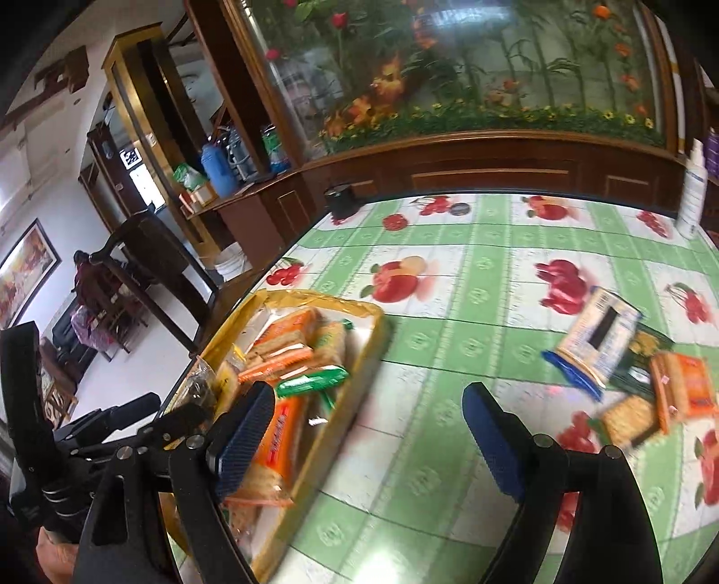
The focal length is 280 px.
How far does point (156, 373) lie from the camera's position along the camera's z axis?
1708 mm

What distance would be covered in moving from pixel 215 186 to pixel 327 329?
160.9 centimetres

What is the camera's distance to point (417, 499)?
165 mm

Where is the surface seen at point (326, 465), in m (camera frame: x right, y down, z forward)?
(-0.032, 0.125, 0.196)

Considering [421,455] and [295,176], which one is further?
[295,176]

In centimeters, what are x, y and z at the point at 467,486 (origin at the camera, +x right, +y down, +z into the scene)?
(7.2, 12.7, 16.0)

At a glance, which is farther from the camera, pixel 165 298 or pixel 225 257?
pixel 165 298

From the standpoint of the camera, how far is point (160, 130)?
123.2 cm

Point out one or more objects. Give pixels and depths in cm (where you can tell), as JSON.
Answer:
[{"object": "tray", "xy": [360, 360], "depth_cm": 22.5}, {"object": "table", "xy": [450, 360], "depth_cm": 24.1}, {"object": "white bottle", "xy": [694, 189]}]

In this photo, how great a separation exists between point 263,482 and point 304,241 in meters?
0.43

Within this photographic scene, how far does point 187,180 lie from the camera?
1452 millimetres

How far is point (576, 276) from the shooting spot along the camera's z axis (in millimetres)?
252

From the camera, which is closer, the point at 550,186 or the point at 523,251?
the point at 523,251

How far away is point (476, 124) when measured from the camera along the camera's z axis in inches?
33.95

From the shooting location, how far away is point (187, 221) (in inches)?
69.56

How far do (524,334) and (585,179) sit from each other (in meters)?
1.06

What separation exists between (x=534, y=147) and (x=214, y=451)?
1.20 meters

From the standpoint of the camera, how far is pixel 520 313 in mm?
249
